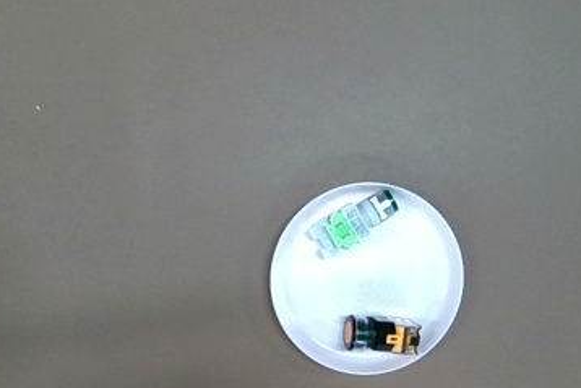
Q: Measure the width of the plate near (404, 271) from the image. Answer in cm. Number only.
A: 18.6
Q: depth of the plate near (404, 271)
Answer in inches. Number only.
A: 24.1
